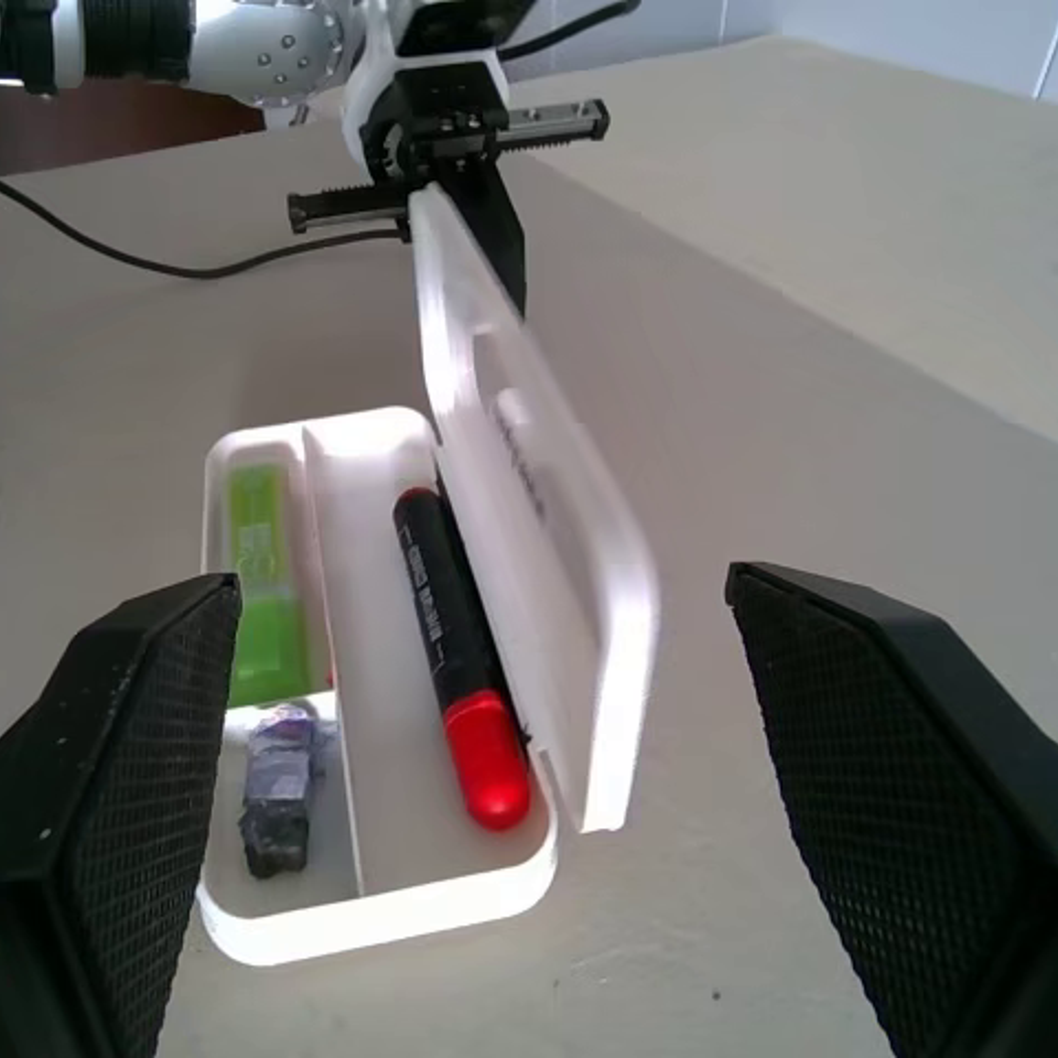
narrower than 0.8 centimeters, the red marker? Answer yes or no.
No
